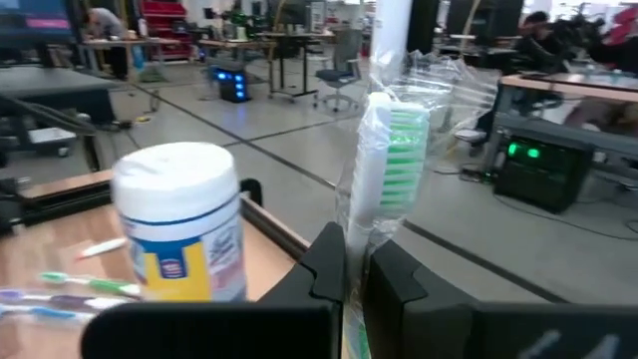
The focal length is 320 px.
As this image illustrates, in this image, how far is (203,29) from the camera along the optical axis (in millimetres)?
5575

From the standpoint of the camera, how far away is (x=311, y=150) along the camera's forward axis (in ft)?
11.03

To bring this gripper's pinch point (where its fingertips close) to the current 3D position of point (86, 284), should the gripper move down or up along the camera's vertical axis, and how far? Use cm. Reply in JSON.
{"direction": "down", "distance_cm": 12.1}

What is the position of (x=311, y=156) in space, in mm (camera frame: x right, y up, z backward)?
(-73, 246, -3222)

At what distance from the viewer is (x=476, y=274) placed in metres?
1.76

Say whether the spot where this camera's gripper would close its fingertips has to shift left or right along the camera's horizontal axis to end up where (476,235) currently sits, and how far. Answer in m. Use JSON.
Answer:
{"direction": "right", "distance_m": 1.009}

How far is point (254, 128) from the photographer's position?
12.898 feet

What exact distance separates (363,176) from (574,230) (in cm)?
275.3

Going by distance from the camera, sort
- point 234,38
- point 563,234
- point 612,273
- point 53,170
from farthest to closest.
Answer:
1. point 234,38
2. point 53,170
3. point 563,234
4. point 612,273

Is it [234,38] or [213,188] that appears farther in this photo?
[234,38]

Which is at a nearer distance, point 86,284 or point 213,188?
point 213,188

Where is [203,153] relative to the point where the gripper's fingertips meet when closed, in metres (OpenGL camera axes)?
(-0.121, 0.045, -0.203)

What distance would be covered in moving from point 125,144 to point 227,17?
10.045ft

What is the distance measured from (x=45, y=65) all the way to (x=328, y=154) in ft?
7.76

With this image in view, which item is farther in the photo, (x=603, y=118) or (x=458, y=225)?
(x=603, y=118)

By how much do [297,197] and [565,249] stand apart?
69.86 inches

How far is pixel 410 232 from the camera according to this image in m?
2.10

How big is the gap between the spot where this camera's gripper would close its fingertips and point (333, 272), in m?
0.04

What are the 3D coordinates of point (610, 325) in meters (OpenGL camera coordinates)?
(0.032, -0.016, -0.035)

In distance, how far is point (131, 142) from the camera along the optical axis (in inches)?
132.26

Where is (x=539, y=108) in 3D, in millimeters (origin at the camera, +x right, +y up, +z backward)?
(1867, 615, -2719)

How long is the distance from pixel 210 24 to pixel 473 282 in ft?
19.09

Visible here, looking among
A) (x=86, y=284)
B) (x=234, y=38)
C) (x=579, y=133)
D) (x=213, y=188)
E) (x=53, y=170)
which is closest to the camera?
(x=213, y=188)

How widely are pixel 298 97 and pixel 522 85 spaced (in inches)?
138.62

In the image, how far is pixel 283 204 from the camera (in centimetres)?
235.0

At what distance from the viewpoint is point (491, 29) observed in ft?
9.50

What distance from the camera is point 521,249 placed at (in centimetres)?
197.1
